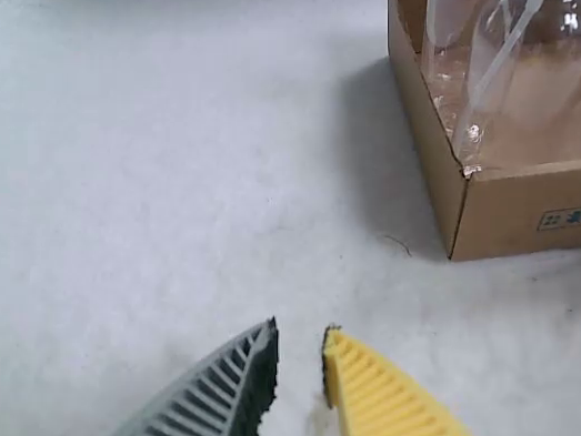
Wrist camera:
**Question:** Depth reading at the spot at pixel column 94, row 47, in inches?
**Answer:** 12.9 inches.

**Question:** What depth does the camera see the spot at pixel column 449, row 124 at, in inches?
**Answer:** 9.3 inches.

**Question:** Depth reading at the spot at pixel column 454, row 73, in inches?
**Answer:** 10.1 inches.

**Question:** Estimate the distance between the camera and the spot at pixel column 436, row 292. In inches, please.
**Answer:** 7.6 inches.

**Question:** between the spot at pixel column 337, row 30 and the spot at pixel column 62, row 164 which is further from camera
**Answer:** The spot at pixel column 337, row 30.

